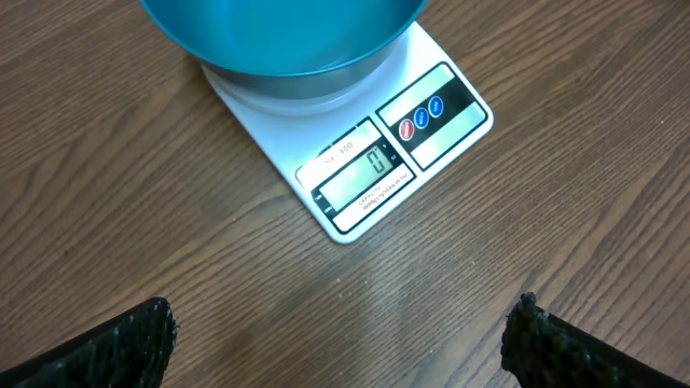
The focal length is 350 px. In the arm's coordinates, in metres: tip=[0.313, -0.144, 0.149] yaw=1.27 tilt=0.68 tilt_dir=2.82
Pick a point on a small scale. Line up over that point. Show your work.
Small scale: at (358, 143)
Going straight down, the gripper lands at: (341, 291)
Gap right in the picture ≈ 0.010 m
Gap up in the picture ≈ 0.102 m
Picture right, in the arm's axes = (cos(yaw), sin(yaw)) = (cos(1.27), sin(1.27)) = (0.296, 0.955)
Picture up, in the arm's axes = (-sin(yaw), cos(yaw)) = (-0.955, 0.296)
Move = gap right × picture right + gap up × picture up = 0.010 × (0.296, 0.955) + 0.102 × (-0.955, 0.296) = (-0.094, 0.040) m
Target = tip + move = (0.313, -0.144) + (-0.094, 0.040) = (0.219, -0.104) m
Length of the move = √((-0.094)² + 0.040²) = 0.102 m
Already lined up (within 0.02 m)? 0.102 ≥ 0.02, so no
